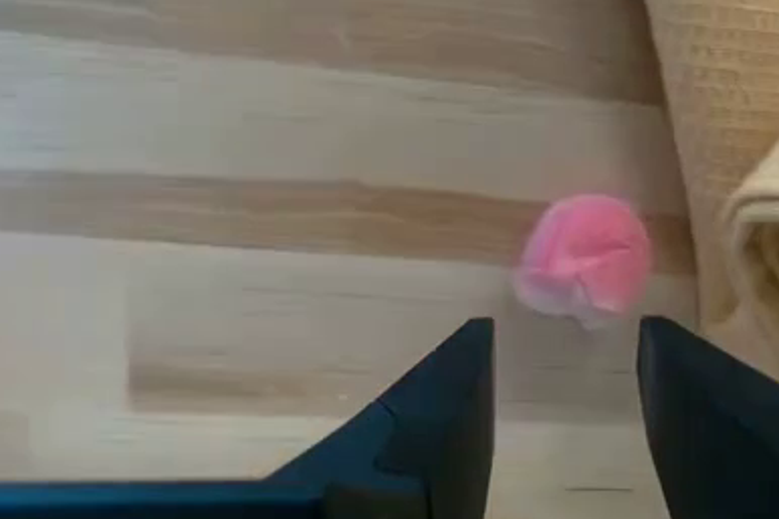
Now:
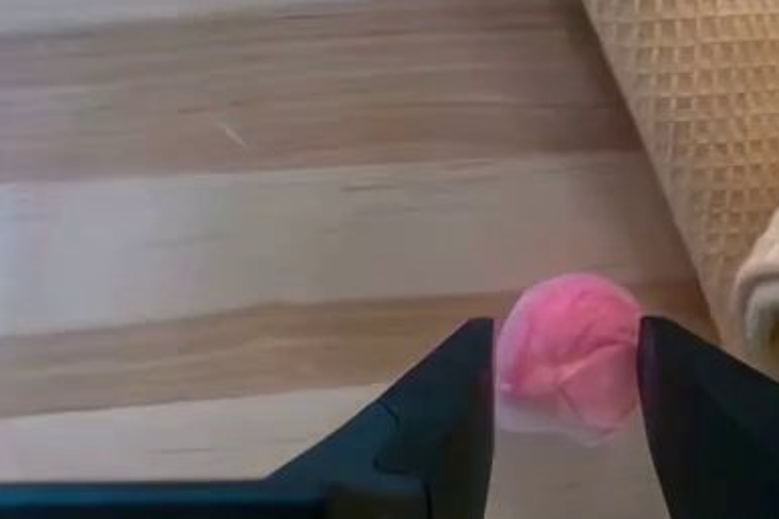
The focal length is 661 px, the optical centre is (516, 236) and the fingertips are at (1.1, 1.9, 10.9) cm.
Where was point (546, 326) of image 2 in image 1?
[569, 229]
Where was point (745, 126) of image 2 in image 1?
[748, 99]
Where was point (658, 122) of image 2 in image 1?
[682, 85]
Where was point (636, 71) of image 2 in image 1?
[673, 43]
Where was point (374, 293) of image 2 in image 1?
[435, 186]
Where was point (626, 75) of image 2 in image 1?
[664, 45]
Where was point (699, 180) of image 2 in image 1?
[705, 136]
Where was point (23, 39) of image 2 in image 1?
out of view
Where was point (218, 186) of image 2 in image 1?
[324, 79]
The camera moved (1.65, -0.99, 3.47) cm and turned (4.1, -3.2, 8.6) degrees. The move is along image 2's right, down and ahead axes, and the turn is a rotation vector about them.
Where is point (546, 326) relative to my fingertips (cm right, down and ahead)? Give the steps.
In image 1: (569, 229)
Lens distortion: small
Corrected for the turn = (569, 229) rotated by (-4.1, 3.2, -8.6) degrees = (608, 266)
Shift in x = 608 - 546 = 62 px
Pixels from centre = 608 - 516 = 92 px
Depth = (focal length * move right - pixels from centre * move ahead) / shift = (661 * 1.65 - 92 * 3.47) / 62 = (1090.65 - 319.24) / 62 = 771.41 / 62 = 12.4 cm
Right of the camera = (x - centre x) * depth / focal length = (546 - 516) * 12.4 / 661 = 0.6 cm
Down from the camera = (y - centre y) * depth / focal length = (326 - 236) * 12.4 / 661 = 1.7 cm
Offset = (right, down, depth) - fingertips = (0.6, 1.7, 12.4) - (1.1, 1.9, 10.9) = (-0.5, -0.2, 1.5) cm
Between the fingers? maybe
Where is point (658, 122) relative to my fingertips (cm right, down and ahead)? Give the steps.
In image 1: (682, 85)
Lens distortion: small
Corrected for the turn = (682, 85) rotated by (-4.1, 3.2, -8.6) degrees = (698, 106)
Shift in x = 698 - 658 = 40 px
Pixels from centre = 698 - 516 = 182 px
Depth = (focal length * move right - pixels from centre * move ahead) / shift = (661 * 1.65 - 182 * 3.47) / 40 = (1090.65 - 631.54) / 40 = 459.11 / 40 = 11.5 cm
Right of the camera = (x - centre x) * depth / focal length = (658 - 516) * 11.5 / 661 = 2.5 cm
Down from the camera = (y - centre y) * depth / focal length = (122 - 236) * 11.5 / 661 = -2.0 cm
Offset = (right, down, depth) - fingertips = (2.5, -2.0, 11.5) - (1.1, 1.9, 10.9) = (1.4, -3.9, 0.6) cm
Between the fingers? no
